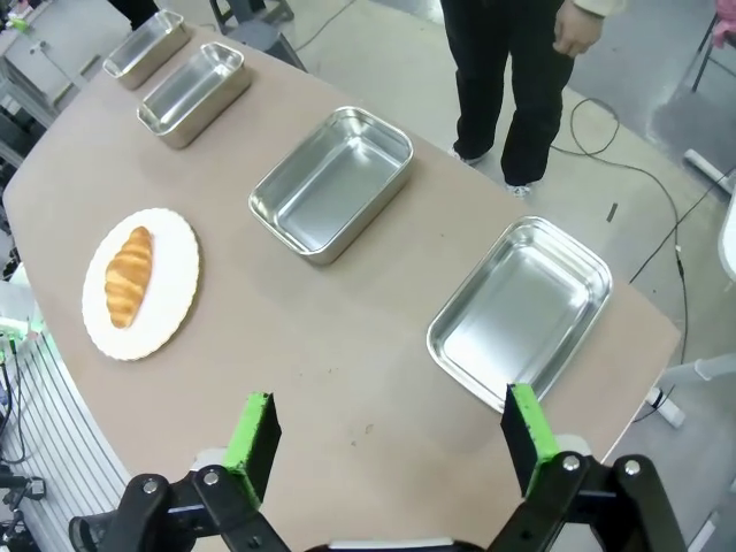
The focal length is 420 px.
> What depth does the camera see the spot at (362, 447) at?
16 inches
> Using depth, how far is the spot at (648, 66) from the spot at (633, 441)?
66 inches
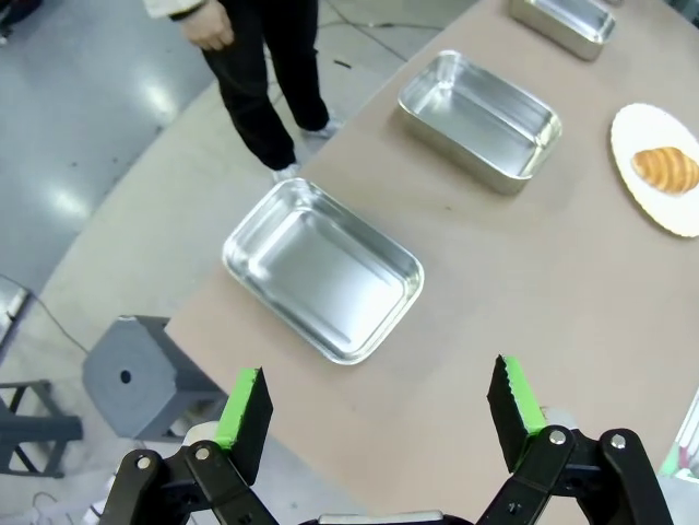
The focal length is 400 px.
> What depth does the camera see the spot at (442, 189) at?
18 inches
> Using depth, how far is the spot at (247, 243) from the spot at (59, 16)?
131 inches
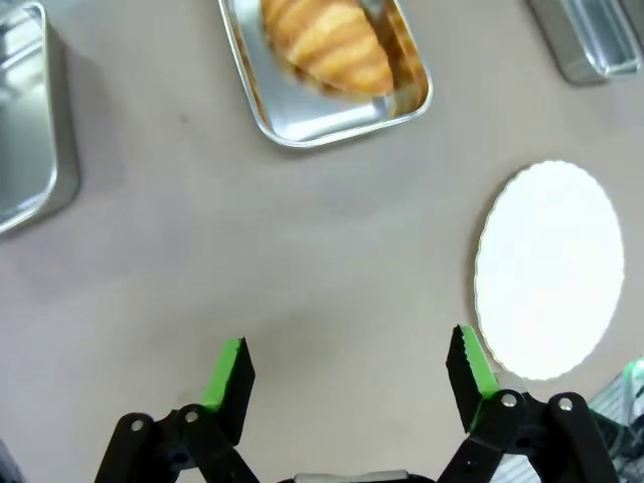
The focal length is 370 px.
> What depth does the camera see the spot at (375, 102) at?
11 inches
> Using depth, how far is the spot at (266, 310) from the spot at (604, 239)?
14 inches
